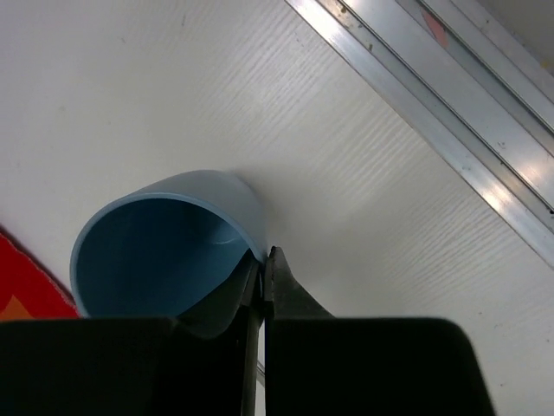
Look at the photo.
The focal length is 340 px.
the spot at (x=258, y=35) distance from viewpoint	21.3 centimeters
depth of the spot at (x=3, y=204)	29.2 centimeters
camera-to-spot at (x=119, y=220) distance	15.4 centimeters
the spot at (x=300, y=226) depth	23.8 centimeters
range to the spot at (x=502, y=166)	20.5 centimeters
